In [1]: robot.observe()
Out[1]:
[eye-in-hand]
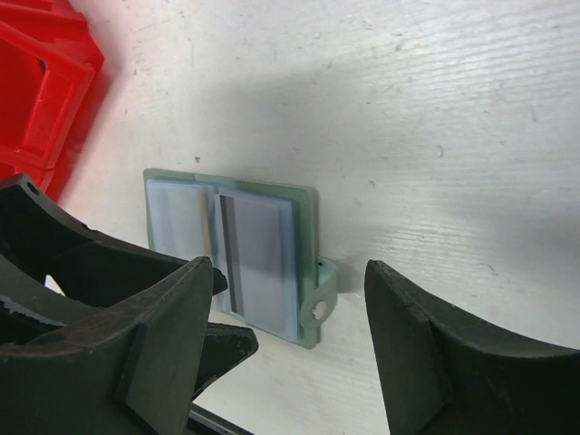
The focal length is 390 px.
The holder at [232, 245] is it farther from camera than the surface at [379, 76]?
Yes

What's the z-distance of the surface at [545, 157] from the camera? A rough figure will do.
Around 15cm

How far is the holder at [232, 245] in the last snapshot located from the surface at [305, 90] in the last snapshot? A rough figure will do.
Around 11cm

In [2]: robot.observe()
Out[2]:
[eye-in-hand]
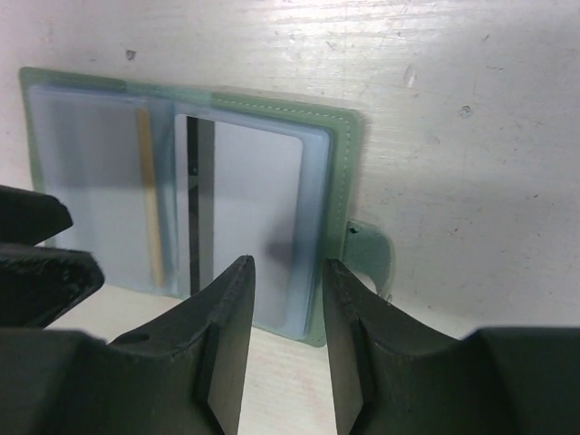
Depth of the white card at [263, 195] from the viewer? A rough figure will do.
Around 16cm

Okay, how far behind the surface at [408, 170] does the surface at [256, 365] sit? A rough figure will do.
Around 6cm

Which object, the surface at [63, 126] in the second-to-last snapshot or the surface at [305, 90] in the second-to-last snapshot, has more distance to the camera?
The surface at [63, 126] in the second-to-last snapshot

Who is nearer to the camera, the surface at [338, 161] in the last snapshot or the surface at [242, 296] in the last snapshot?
The surface at [242, 296] in the last snapshot

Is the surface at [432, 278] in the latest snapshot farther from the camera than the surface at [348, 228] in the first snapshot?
No

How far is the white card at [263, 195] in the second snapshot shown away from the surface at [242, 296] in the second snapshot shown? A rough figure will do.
Around 6cm

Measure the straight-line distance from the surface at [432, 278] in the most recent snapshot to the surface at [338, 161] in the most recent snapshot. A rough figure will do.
Around 6cm

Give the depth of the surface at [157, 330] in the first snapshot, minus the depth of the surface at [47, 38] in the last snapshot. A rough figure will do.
-8cm

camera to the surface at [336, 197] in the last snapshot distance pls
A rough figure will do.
Around 15cm

